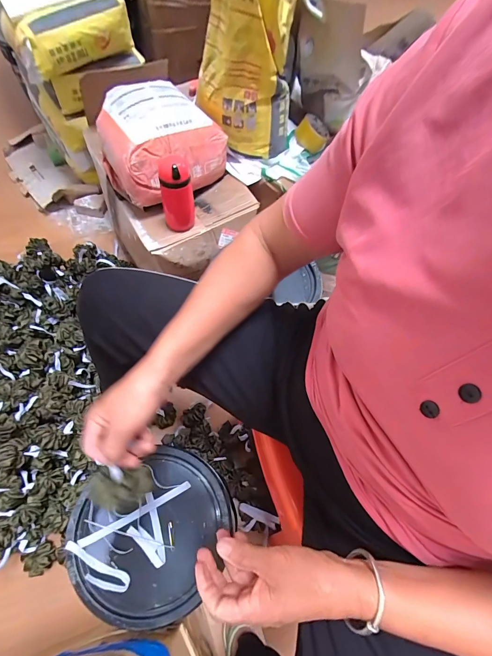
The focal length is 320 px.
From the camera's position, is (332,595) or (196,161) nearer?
(332,595)

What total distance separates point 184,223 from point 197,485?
2.164 ft

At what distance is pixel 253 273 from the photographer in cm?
39.0

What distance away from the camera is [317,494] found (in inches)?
14.52

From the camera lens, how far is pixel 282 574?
0.244m

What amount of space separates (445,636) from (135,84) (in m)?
1.024

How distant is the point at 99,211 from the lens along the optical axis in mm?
1140

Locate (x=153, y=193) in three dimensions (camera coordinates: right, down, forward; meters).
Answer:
(-0.216, -0.304, 0.765)

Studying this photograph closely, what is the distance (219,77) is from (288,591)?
0.930 m

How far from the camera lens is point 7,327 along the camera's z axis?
0.762 m

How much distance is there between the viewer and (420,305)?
214 millimetres

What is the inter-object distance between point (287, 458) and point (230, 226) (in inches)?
22.55

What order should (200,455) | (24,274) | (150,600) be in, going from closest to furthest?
(150,600) → (200,455) → (24,274)

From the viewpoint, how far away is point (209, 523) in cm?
48.9

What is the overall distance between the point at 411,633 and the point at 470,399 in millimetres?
203

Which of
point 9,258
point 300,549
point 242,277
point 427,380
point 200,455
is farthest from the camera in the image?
point 9,258

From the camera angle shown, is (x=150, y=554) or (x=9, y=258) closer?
(x=150, y=554)

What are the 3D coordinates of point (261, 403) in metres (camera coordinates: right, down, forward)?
(0.020, 0.108, 0.432)

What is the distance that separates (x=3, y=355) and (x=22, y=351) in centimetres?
4.4

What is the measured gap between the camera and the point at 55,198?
44.22 inches

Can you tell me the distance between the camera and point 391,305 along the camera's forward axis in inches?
8.98

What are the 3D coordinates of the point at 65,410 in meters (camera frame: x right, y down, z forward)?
(-0.404, 0.189, 0.676)
